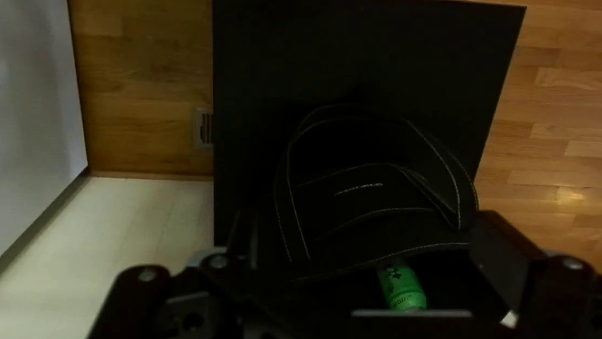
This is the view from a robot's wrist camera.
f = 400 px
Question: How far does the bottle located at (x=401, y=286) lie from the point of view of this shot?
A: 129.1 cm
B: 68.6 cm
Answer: B: 68.6 cm

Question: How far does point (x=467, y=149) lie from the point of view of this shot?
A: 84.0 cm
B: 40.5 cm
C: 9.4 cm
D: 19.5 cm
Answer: A: 84.0 cm

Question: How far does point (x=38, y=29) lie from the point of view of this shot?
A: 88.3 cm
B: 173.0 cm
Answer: A: 88.3 cm

